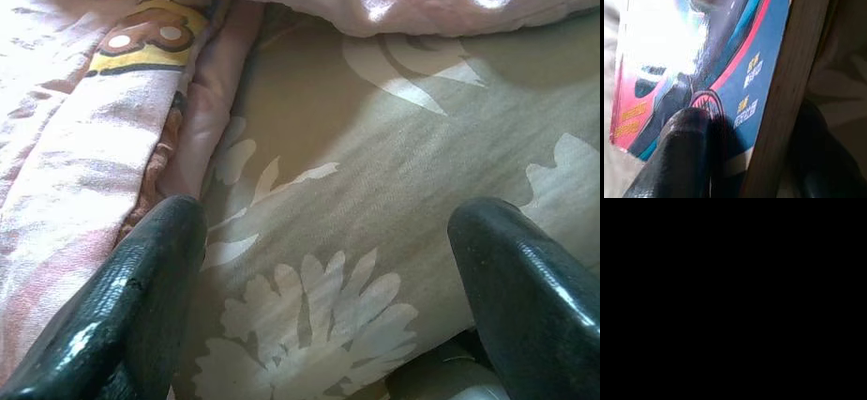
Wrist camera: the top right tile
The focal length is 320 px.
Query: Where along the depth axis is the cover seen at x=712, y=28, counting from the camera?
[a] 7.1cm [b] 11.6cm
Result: b
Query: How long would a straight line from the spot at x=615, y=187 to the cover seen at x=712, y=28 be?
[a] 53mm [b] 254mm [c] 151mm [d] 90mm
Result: c
